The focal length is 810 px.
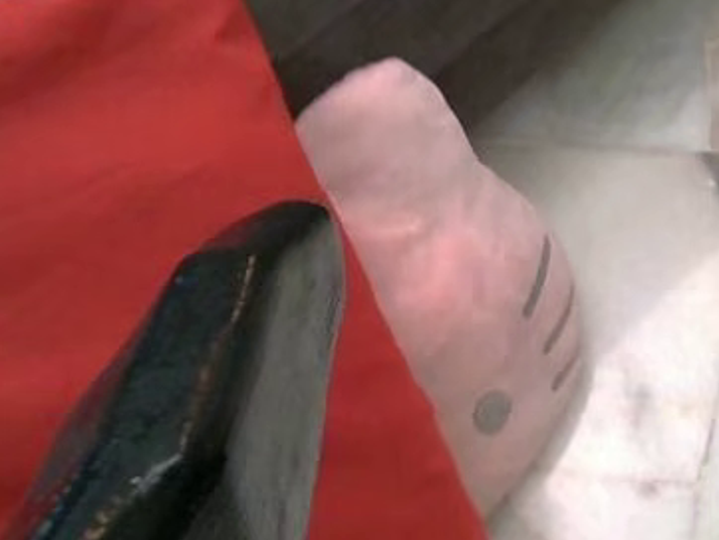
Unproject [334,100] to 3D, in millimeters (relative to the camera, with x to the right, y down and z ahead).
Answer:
(-14, -106, 501)

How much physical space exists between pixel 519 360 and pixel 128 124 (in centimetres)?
34.7

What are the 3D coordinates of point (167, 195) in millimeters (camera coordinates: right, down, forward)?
(-72, -29, 320)

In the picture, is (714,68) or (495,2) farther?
(714,68)

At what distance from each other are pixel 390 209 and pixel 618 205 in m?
0.318

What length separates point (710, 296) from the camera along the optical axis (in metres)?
0.672

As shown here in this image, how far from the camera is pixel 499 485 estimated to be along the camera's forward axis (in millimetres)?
615

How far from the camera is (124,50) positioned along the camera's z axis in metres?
0.324

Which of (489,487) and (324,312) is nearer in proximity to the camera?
(324,312)

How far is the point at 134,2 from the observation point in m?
0.325

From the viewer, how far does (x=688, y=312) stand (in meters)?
0.673

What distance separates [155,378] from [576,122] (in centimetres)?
77.5

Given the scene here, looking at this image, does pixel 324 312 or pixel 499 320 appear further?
pixel 499 320

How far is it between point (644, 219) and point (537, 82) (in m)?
0.197

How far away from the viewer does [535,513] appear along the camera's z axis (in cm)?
65.9

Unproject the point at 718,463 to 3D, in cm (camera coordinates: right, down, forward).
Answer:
(29.0, 15.7, 62.1)

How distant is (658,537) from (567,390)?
0.137m

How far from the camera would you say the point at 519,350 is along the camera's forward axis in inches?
22.50

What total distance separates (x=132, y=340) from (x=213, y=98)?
0.913ft

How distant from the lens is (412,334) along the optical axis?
1.713ft

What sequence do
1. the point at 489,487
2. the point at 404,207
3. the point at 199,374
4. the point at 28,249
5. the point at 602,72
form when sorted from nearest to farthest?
the point at 199,374
the point at 28,249
the point at 404,207
the point at 489,487
the point at 602,72

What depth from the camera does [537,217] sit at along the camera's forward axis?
59.9cm

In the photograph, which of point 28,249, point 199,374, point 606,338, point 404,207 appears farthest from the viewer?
point 606,338
